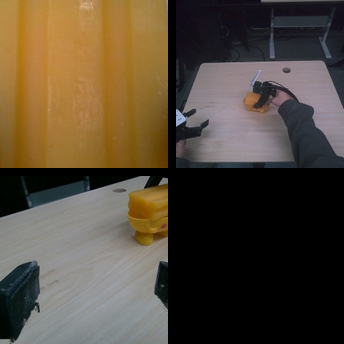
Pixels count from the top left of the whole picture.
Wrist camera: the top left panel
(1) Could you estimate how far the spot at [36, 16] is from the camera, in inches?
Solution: 3.4
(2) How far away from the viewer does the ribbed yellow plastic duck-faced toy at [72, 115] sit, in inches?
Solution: 3.2
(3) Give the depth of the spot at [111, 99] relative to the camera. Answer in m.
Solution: 0.085
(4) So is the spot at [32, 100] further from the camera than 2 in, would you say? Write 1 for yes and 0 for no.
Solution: 1
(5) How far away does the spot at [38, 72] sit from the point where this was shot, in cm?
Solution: 8.3
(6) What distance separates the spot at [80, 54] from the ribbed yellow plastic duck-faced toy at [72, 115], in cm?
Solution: 2.1
